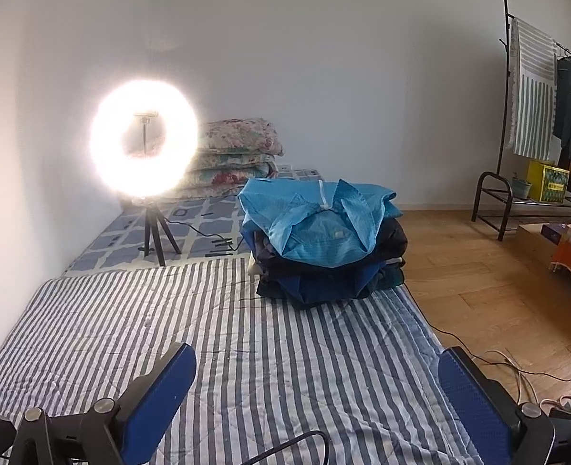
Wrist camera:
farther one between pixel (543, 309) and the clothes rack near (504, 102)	clothes rack near (504, 102)
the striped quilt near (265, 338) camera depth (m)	0.49
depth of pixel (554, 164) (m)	1.59
